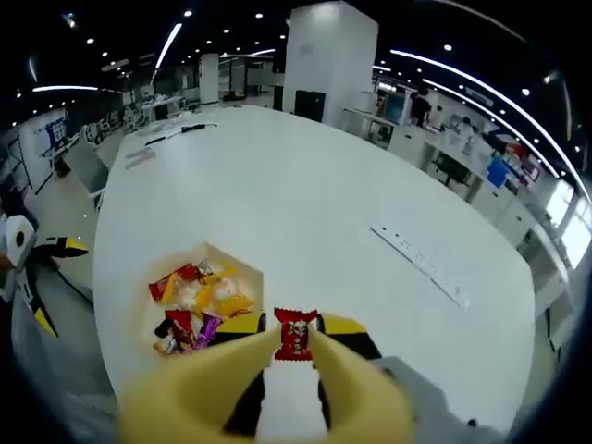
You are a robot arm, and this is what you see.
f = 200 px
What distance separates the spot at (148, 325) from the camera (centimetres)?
19.4 cm
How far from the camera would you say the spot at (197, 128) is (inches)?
34.1 in
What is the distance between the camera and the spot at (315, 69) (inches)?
82.7 in
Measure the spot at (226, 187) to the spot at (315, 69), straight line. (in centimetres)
274.2 cm
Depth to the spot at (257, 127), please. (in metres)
0.899 m
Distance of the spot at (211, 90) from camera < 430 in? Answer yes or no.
Yes
